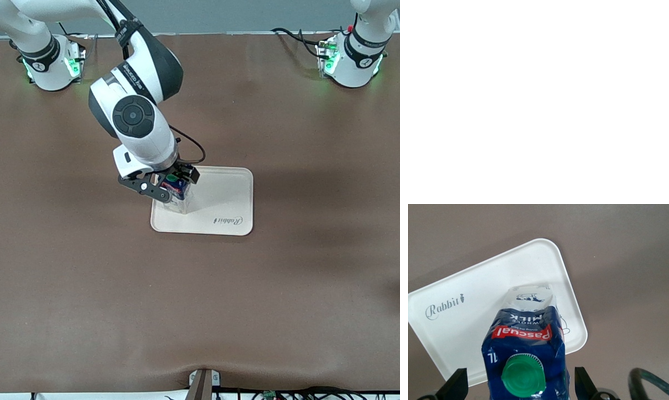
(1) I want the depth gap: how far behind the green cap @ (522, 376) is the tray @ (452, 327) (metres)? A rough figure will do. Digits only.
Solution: 0.20
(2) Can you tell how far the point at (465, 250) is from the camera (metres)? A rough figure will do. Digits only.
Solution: 0.31
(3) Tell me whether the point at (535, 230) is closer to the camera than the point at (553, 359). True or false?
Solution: false
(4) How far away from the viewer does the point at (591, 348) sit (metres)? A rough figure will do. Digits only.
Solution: 0.36
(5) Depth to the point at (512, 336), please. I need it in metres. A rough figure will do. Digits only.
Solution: 0.16
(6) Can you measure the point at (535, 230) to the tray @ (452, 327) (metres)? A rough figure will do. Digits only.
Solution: 0.23
